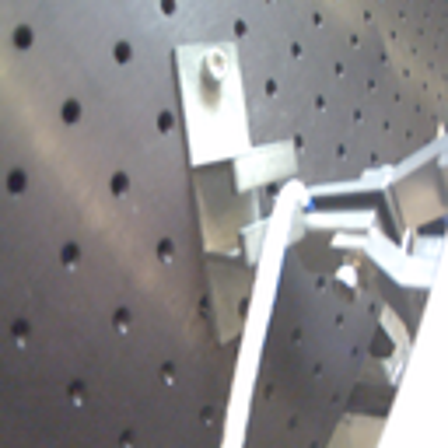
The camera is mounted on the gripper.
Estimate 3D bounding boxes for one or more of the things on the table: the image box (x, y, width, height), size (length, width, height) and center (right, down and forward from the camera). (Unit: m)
metal bracket: [175, 42, 123, 301]; [0.086, 0.030, 0.028]; [0.007, -0.010, 0.133] m

